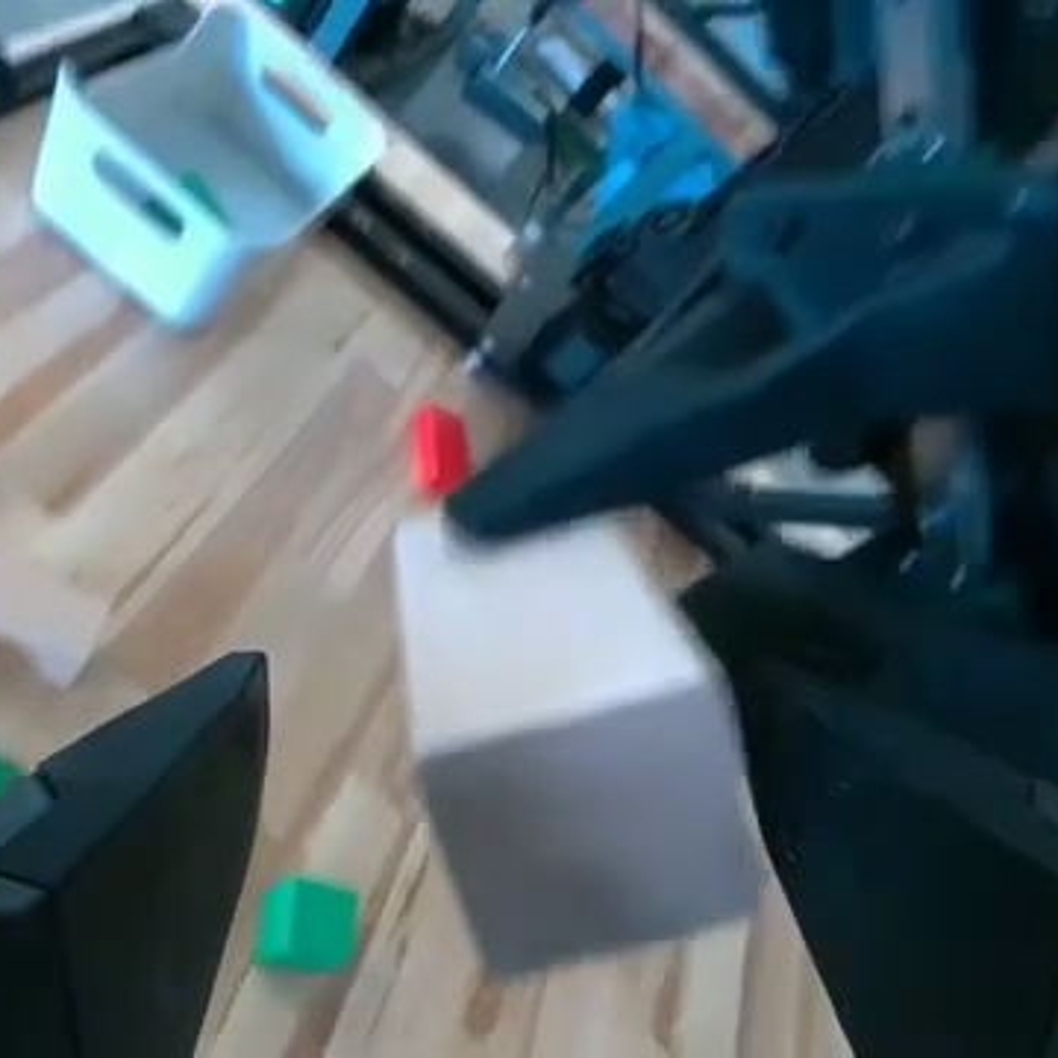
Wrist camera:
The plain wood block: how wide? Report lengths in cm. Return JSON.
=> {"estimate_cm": 3}
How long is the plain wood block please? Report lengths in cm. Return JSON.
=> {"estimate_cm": 5}
